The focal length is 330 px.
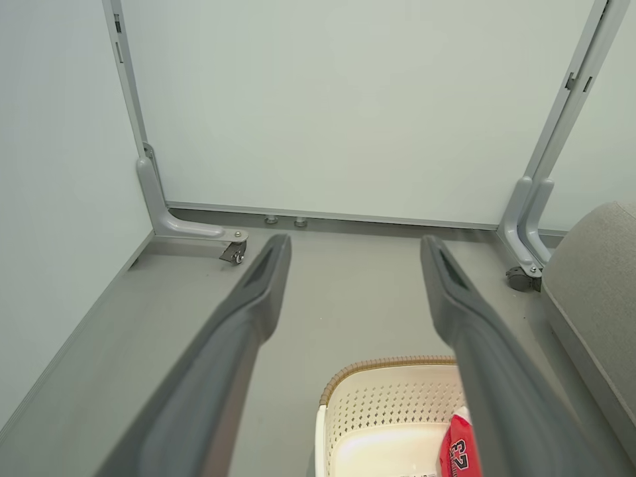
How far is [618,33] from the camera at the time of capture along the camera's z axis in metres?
0.603

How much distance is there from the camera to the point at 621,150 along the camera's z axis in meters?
0.748

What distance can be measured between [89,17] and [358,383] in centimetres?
68.5

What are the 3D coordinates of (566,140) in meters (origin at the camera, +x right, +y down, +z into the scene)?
(0.627, -0.248, 0.743)

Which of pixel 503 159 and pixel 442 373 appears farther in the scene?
pixel 503 159

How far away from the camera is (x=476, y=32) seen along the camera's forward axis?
0.622 metres

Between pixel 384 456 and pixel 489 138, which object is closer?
pixel 384 456

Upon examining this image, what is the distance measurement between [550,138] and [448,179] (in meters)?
0.269

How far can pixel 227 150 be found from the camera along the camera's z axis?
79.9cm

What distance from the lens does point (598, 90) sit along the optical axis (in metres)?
0.671

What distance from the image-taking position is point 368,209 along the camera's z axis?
0.883m

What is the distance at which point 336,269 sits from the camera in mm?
827

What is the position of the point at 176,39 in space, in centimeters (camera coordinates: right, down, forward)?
(-28.8, -40.7, 65.9)

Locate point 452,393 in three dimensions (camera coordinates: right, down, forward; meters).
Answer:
(0.209, 0.243, 0.489)

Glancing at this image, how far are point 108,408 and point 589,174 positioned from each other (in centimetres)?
118.7

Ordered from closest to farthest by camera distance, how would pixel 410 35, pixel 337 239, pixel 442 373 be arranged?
1. pixel 442 373
2. pixel 410 35
3. pixel 337 239

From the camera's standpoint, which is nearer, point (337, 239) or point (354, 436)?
point (354, 436)

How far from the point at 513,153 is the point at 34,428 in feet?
3.600

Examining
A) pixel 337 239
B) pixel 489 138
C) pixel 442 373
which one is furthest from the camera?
pixel 337 239

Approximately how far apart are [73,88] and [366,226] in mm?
745

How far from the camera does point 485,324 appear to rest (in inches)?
2.80

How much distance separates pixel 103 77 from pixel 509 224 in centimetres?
98.7

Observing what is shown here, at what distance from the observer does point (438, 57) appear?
655mm
